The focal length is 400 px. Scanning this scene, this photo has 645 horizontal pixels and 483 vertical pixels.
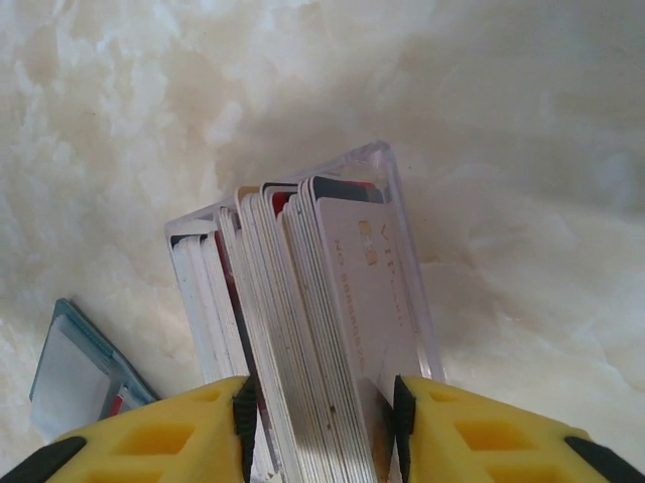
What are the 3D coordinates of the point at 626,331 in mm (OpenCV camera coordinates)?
(99, 28, 128)

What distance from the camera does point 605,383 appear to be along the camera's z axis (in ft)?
0.436

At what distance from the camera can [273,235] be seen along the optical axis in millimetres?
95

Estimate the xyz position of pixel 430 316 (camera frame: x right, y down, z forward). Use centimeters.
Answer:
(4.3, 2.8, 15.7)

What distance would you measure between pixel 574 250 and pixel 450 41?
0.084 meters

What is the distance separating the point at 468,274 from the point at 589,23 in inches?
3.47

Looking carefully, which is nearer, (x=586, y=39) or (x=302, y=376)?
(x=302, y=376)

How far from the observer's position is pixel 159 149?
211 millimetres

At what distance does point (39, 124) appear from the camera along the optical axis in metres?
0.258

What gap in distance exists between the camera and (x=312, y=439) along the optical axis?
99 millimetres

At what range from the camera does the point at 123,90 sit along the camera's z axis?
8.56 inches

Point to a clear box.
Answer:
(412, 262)

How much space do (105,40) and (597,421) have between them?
0.952 feet

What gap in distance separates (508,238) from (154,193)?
178 mm

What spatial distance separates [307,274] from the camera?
0.093 metres

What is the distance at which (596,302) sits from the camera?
0.429ft

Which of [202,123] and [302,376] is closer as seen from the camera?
[302,376]

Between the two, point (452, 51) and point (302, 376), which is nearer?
point (302, 376)
